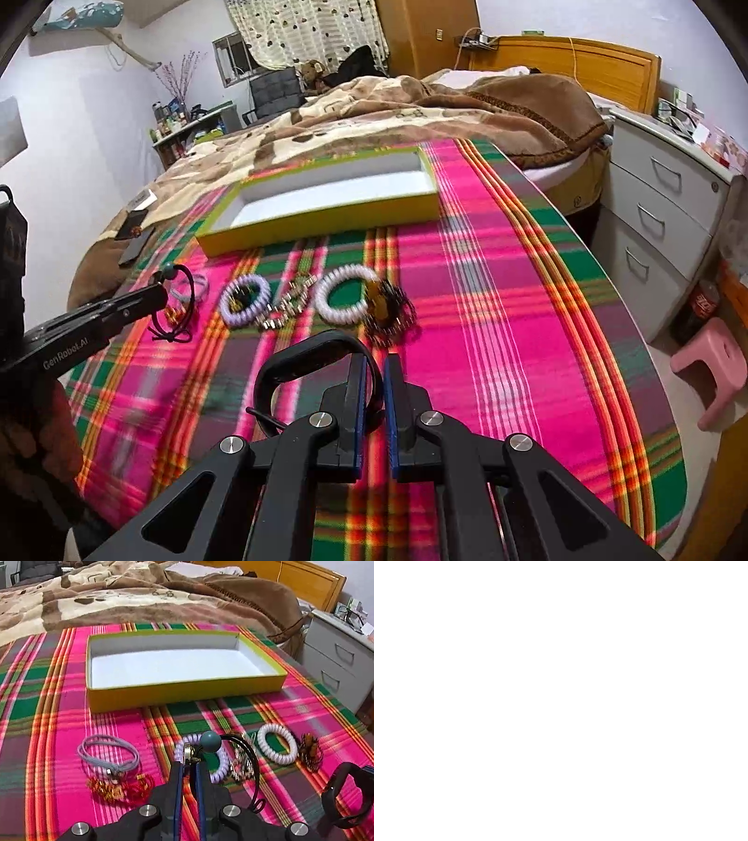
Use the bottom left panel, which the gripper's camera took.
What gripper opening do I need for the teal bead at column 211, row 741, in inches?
0.6 inches
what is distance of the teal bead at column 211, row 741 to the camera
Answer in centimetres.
13.6 centimetres
